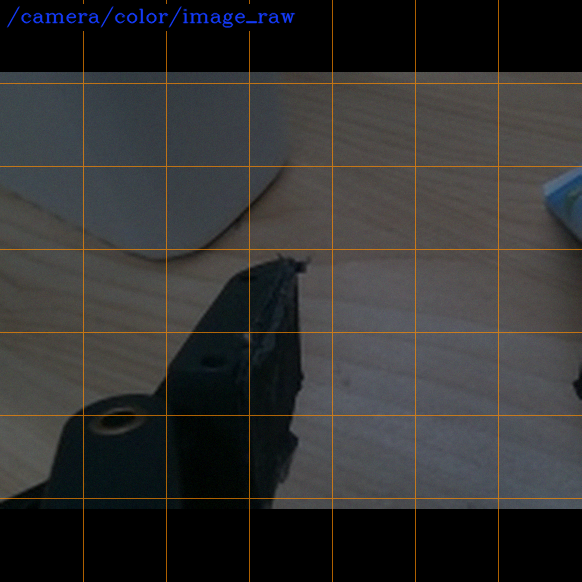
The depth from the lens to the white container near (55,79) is 154 mm.
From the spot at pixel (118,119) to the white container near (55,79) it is 16 mm.
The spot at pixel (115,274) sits 209 mm from the camera.
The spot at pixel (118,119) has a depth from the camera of 163 mm.
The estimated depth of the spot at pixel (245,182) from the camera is 207 mm.
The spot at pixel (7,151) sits 205 mm from the camera.
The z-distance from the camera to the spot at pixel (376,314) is 185 mm.
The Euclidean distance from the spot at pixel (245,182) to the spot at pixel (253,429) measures 141 mm.
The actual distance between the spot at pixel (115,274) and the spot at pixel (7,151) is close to 49 mm.
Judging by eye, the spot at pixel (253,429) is 76 mm from the camera.
